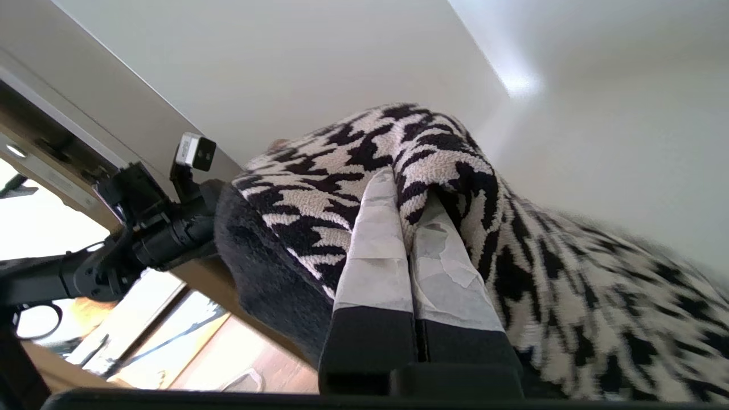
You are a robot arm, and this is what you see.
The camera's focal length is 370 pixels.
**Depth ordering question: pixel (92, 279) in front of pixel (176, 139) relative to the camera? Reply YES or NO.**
YES

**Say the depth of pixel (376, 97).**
647 mm

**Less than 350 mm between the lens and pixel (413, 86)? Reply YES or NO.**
NO

